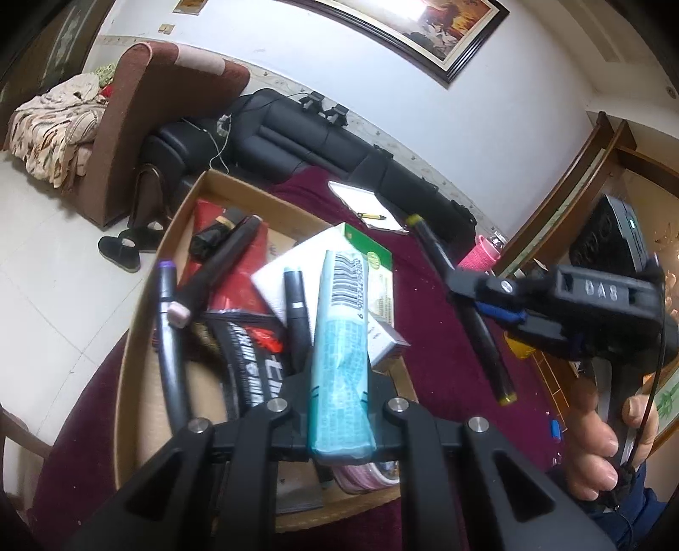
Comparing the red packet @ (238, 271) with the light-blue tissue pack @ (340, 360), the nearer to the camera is the light-blue tissue pack.
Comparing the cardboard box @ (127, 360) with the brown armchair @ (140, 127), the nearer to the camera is the cardboard box.
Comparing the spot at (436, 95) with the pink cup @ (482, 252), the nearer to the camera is the pink cup @ (482, 252).
